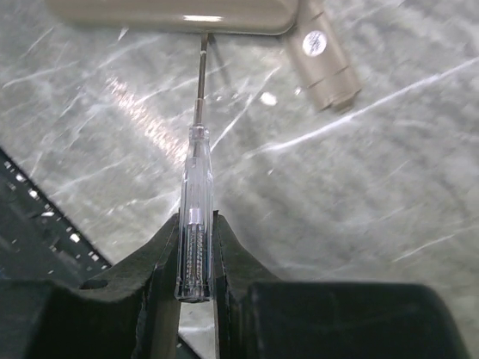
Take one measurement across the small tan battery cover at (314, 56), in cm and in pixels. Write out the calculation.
Actual span ≈ 2.4 cm
Endpoints: (295, 66), (339, 44)
Span in pixels = √((339 - 295)² + (66 - 44)²) = 49 px
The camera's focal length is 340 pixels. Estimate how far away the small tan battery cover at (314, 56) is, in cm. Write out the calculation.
Distance = focal length × actual span / span in pixels = 340 × 2.4 / 49 = 16.7 cm
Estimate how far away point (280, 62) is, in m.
0.172
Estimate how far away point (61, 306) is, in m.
0.035
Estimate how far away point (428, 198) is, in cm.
16.7
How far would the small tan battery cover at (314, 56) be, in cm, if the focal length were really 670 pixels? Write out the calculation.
Distance = focal length × actual span / span in pixels = 670 × 2.4 / 49 = 32.8 cm
